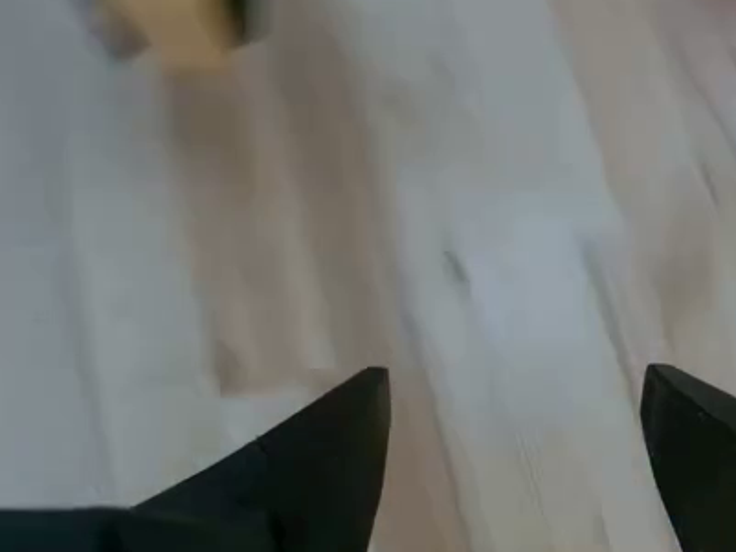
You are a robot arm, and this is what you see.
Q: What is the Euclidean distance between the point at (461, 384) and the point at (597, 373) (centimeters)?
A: 5.5 cm
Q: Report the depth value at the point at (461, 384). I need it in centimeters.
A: 22.9 cm
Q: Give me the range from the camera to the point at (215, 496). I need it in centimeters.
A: 6.3 cm
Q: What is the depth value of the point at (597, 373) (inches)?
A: 8.9 in
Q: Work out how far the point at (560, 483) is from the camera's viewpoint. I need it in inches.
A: 8.6 in
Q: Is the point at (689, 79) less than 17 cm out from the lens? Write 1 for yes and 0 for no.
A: 0
